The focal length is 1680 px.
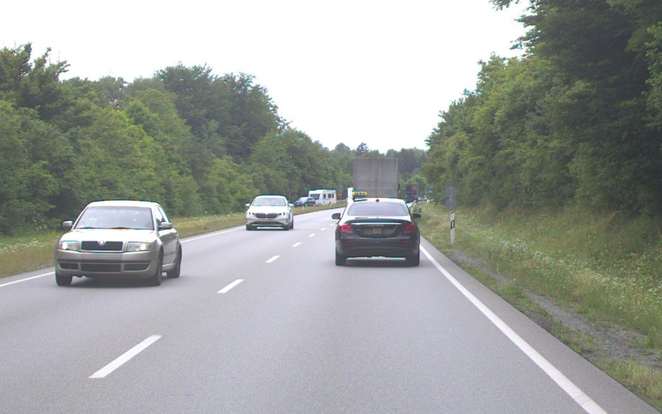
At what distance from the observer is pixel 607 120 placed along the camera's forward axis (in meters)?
38.2

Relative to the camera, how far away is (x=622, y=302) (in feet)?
74.9

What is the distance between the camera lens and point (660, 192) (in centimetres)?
4031

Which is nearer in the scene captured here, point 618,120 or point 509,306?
point 509,306

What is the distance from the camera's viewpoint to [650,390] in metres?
13.1

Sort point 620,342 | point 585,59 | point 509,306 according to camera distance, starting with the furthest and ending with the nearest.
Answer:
1. point 585,59
2. point 509,306
3. point 620,342

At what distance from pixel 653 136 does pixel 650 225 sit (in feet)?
16.2

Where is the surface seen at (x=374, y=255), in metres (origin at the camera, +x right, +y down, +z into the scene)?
(0.90, 0.99, 34.67)

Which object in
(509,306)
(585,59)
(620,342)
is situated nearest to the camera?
(620,342)

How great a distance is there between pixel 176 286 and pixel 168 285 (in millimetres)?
140

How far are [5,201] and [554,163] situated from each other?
23.9 m

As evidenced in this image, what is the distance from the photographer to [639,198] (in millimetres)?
43105

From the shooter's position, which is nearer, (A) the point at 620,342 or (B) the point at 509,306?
(A) the point at 620,342

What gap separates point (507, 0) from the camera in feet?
129

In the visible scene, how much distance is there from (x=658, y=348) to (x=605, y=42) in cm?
2027

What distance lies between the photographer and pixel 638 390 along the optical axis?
1310 cm

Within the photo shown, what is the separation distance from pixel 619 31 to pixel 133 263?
13395 millimetres

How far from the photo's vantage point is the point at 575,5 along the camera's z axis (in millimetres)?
38372

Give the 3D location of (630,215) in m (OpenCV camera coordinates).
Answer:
(7.96, 0.21, 44.28)

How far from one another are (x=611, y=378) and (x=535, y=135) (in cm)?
5868

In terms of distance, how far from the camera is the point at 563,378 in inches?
551

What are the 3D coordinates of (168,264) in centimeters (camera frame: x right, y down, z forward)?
(-278, 97, 2881)

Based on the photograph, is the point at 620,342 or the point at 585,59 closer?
the point at 620,342
